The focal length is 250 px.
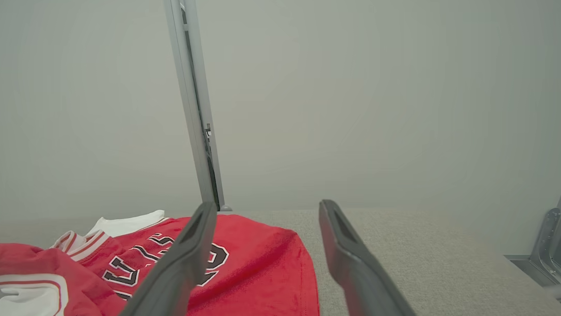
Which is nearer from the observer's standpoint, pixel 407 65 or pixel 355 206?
pixel 407 65

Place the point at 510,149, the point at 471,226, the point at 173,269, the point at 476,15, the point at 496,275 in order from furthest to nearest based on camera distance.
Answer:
the point at 471,226
the point at 510,149
the point at 476,15
the point at 496,275
the point at 173,269

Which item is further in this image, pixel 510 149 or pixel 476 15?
pixel 510 149

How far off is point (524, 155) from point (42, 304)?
1007 mm

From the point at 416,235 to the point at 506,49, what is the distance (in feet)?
1.769

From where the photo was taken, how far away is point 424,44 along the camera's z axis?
643 mm

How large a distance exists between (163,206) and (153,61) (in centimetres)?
43.3

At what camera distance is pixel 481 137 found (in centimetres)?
67.9

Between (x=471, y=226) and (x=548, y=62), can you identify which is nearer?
(x=548, y=62)

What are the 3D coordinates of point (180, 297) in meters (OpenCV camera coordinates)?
(-0.027, 0.037, 0.064)

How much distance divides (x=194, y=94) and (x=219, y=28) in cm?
17.9

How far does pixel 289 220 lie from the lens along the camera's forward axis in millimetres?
453

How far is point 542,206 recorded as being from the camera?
70.4cm

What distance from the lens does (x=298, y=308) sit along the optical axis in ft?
0.809

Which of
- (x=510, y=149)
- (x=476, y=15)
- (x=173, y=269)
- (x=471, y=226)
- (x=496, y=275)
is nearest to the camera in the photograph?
(x=173, y=269)

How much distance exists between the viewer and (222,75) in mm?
697

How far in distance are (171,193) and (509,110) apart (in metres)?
0.946

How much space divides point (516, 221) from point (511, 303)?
629mm

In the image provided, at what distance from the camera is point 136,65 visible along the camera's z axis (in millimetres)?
689

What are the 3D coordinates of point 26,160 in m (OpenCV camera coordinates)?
(-0.855, 0.005, 0.789)

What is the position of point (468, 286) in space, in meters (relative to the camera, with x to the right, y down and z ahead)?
(0.213, 0.144, 0.281)

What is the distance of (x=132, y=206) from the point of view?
0.814 metres

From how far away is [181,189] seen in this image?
2.578 feet
